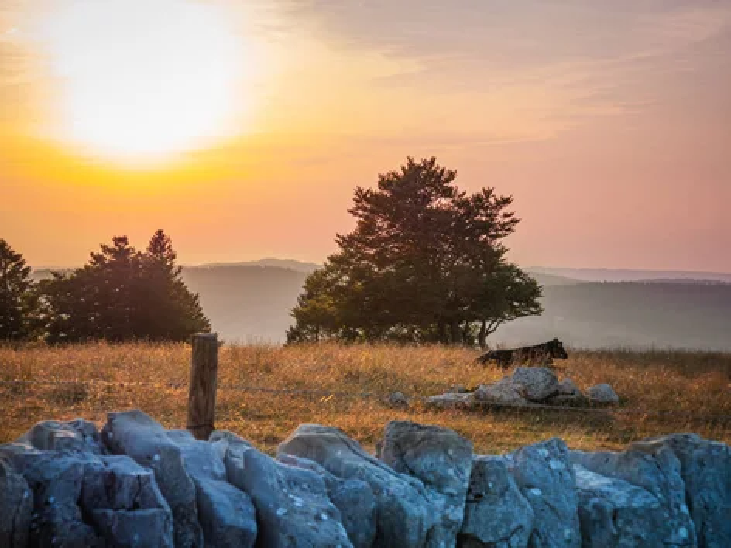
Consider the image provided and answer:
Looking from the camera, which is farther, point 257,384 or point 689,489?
point 257,384

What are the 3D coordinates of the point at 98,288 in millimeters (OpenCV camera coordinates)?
(-17849, 986, 52635)

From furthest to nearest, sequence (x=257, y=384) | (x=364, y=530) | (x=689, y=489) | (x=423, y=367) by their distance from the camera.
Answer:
(x=423, y=367) > (x=257, y=384) > (x=689, y=489) > (x=364, y=530)

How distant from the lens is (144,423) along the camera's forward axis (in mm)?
6134

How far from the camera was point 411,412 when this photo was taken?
49.2ft

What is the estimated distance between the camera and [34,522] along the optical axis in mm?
4885

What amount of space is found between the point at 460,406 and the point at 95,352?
10.9 meters

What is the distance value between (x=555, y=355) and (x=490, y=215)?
1026 inches

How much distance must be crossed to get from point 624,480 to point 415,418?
7.36 m

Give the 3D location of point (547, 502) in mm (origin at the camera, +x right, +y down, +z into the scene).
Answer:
(1585, 1989, 6792)

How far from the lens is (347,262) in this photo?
49180mm

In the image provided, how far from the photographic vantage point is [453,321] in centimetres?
4748

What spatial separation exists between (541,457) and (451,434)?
857 mm

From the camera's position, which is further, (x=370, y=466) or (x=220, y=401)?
(x=220, y=401)

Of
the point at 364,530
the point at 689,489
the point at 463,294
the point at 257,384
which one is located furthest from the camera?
the point at 463,294

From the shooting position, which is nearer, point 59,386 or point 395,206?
point 59,386

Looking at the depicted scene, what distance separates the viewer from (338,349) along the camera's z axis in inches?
956

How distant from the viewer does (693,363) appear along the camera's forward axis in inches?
1005

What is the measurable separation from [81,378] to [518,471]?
40.6 feet

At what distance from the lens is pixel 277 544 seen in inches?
220

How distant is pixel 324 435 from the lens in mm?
6983

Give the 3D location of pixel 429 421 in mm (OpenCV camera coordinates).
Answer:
(1149, 2642, 13968)

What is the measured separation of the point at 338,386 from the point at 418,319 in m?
28.8
